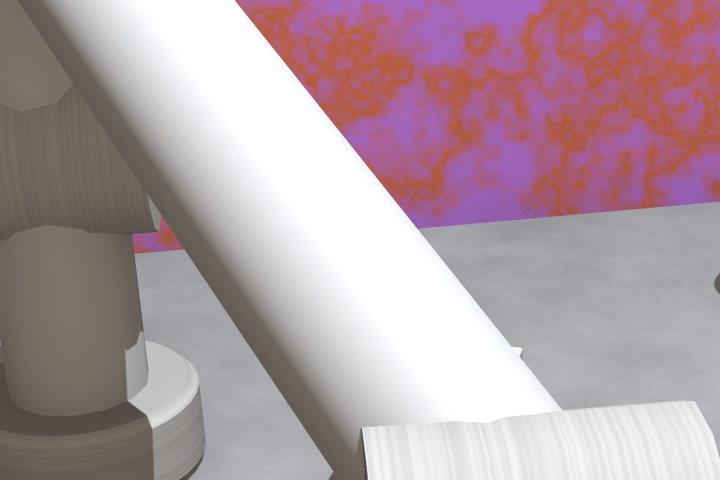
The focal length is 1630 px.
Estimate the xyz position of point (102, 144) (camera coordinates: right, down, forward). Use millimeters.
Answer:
(-91, -34, 576)

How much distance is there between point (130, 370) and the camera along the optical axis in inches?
24.77

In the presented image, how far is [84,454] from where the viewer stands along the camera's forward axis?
60.7 cm

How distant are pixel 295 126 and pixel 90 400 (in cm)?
22.0

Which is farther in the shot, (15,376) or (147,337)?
(147,337)

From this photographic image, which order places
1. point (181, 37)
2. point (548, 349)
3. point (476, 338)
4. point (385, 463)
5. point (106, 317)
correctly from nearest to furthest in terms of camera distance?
1. point (385, 463)
2. point (476, 338)
3. point (181, 37)
4. point (106, 317)
5. point (548, 349)

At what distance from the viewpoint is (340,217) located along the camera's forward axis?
1.369 ft

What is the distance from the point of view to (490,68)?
0.848 m

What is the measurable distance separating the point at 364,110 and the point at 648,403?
47.9 cm

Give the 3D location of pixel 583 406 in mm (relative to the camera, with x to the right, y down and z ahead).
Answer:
(93, 69, 678)

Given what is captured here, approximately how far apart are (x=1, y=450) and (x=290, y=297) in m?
0.242

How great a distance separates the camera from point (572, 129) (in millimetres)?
865

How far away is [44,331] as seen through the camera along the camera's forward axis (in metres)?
0.610

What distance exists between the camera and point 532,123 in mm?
861

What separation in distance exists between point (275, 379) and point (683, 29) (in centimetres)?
49.1

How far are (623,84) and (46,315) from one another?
1.229 feet

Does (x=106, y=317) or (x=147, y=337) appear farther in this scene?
(x=147, y=337)

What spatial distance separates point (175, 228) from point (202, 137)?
28mm

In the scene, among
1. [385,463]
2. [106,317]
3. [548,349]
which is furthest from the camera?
[548,349]

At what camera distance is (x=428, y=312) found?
0.399 metres

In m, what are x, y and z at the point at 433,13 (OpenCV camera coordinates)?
(0.038, -0.116, 0.835)

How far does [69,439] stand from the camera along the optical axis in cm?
60.7
